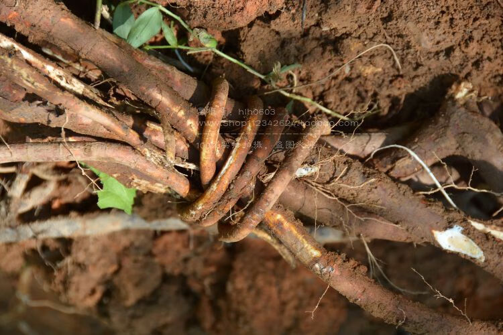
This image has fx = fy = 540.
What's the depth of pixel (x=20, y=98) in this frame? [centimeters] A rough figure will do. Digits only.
35
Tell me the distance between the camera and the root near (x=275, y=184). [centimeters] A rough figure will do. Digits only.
37
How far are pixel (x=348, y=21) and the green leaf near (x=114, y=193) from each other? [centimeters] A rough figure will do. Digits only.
22
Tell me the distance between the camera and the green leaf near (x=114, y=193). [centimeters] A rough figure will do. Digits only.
41
